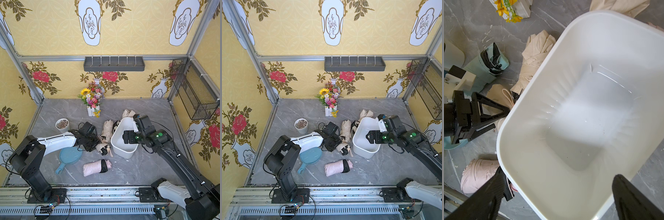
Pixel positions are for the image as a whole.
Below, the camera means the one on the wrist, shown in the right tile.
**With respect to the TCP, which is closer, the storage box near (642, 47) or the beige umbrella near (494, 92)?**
The storage box.

